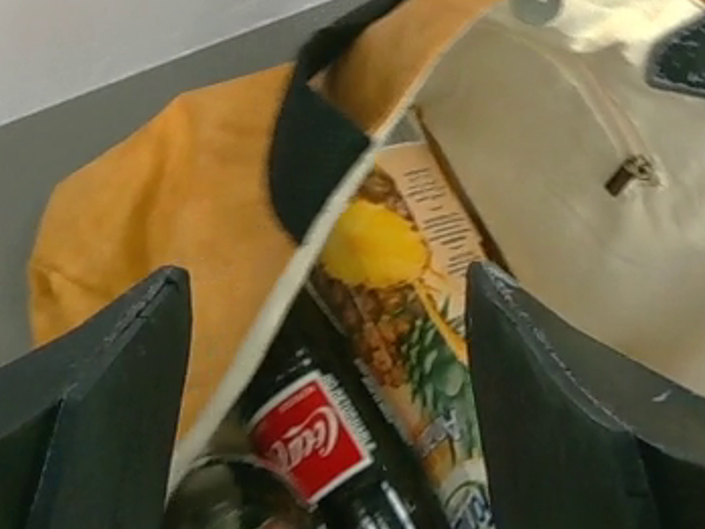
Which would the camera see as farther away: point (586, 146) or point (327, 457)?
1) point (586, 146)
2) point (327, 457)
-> 2)
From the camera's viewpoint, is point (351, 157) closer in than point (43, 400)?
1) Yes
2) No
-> 2)
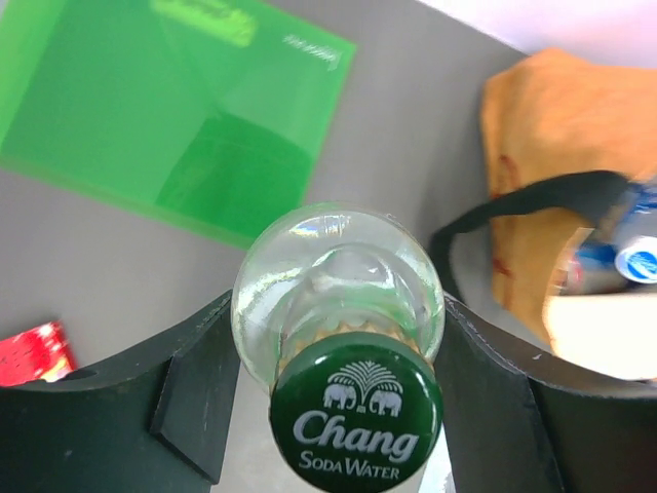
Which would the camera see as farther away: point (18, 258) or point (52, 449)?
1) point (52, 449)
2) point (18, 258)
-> 2)
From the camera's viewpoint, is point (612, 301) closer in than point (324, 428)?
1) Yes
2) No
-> 2)
